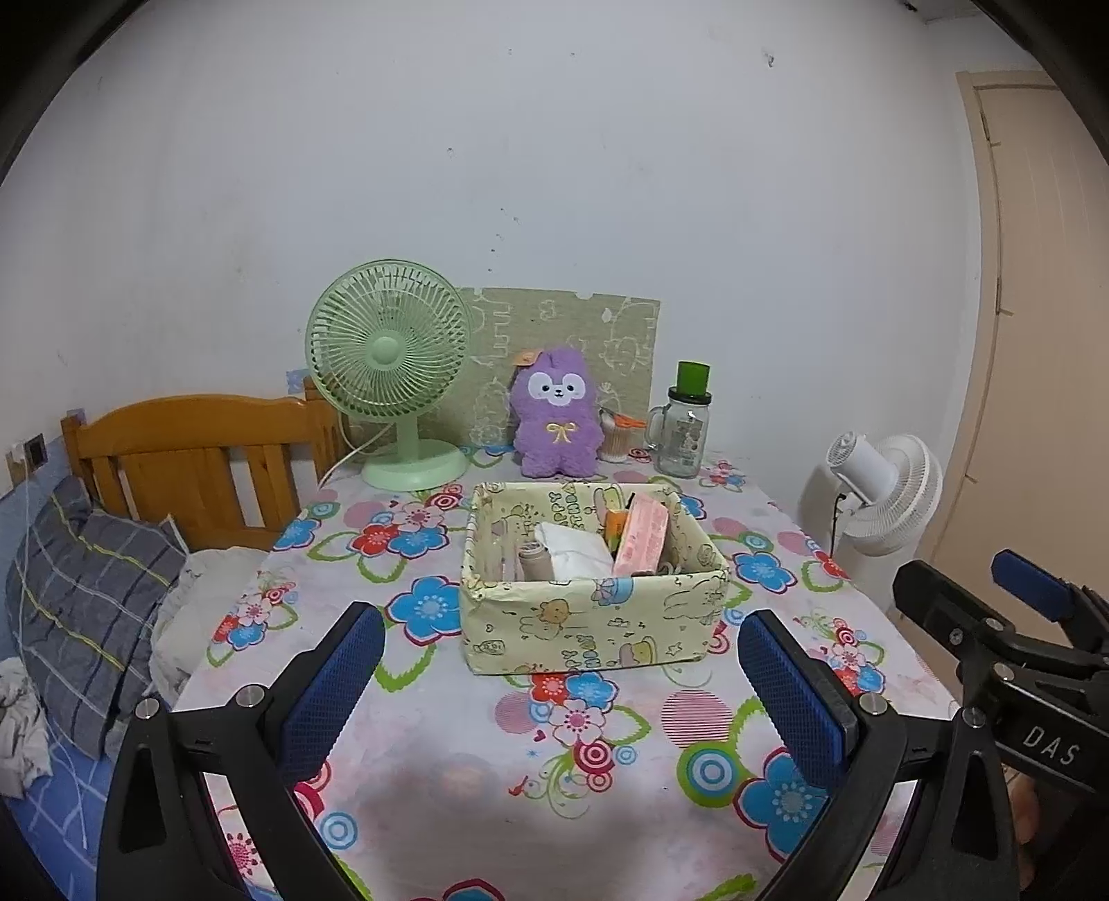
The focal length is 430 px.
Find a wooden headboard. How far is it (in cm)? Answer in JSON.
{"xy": [194, 442], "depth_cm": 64.4}
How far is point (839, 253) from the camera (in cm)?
67.8
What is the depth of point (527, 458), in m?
0.657
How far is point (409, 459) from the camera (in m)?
0.637
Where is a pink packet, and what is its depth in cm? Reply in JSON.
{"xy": [644, 533], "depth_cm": 38.3}
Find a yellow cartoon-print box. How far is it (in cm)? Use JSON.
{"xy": [583, 624], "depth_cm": 29.0}
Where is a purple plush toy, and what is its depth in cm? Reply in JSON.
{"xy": [560, 436], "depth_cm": 64.3}
